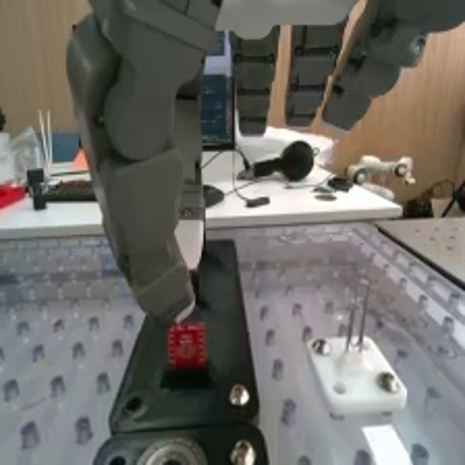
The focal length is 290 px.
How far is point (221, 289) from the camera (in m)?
0.220
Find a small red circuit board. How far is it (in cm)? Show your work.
Position in the image: (185, 343)
Edges: (169, 346), (204, 346)
Size in the image = 204 - 169 = 35 px
Real size ≈ 1.8 cm
Distance = focal length * real size / size in the image = 290 * 1.8 / 35 = 14.9 cm
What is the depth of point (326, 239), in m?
0.325
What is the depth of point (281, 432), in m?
0.128
